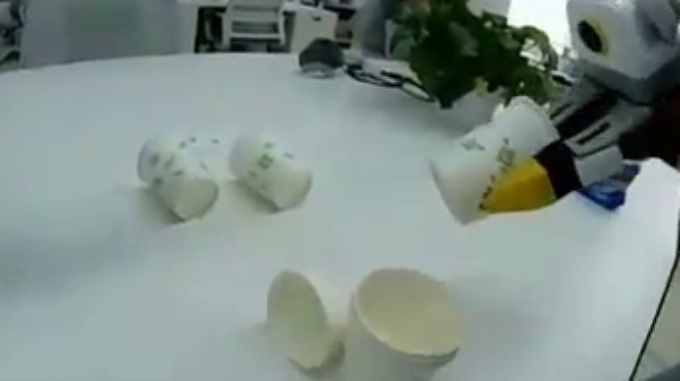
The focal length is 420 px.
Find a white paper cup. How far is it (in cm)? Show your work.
Pixel: (266, 167)
Edge pixels: (235, 143), (305, 196)
Size in the image = √((305 − 235)² + (196 − 143)²) = 88 px
Real size ≈ 10.5 cm
Distance from the camera = focal length × real size ÷ size in the image = 420 × 10.5 ÷ 88 = 50.1 cm
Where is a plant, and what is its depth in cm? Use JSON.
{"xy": [462, 50], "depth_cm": 72.6}
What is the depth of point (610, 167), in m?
0.20
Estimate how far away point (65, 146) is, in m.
0.53
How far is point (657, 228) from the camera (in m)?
0.67
